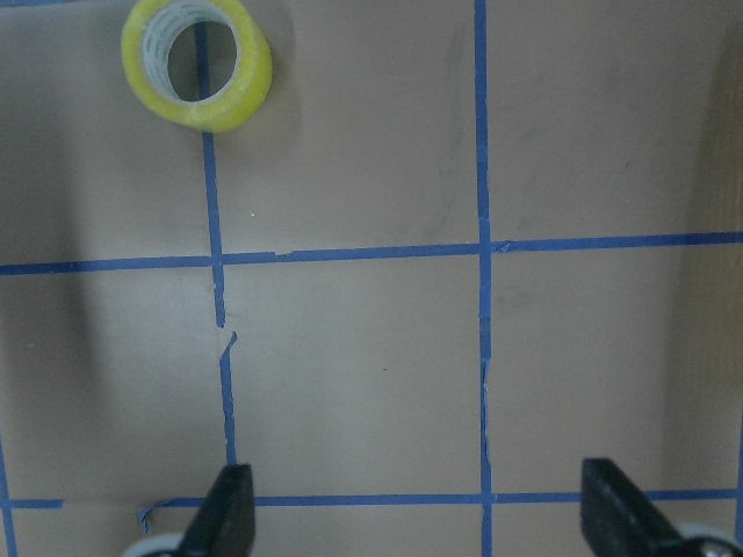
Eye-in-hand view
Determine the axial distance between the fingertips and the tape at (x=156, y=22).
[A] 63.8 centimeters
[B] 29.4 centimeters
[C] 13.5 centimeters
[B]

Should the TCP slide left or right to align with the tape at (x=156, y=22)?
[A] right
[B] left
[B]

